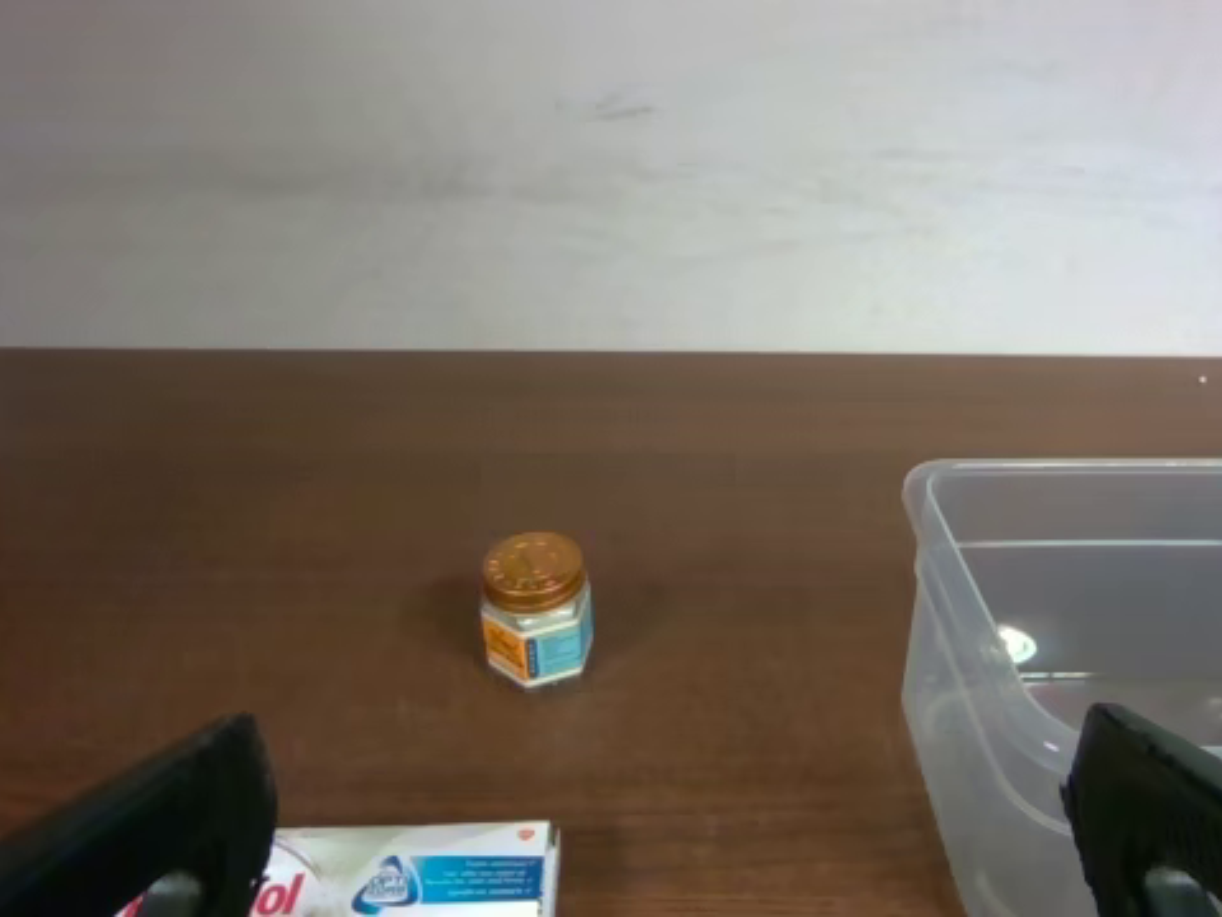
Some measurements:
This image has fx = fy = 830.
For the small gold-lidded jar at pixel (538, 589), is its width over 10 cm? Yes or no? No.
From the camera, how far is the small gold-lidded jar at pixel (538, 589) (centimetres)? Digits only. 31.9
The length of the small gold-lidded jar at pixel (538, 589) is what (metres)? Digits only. 0.061
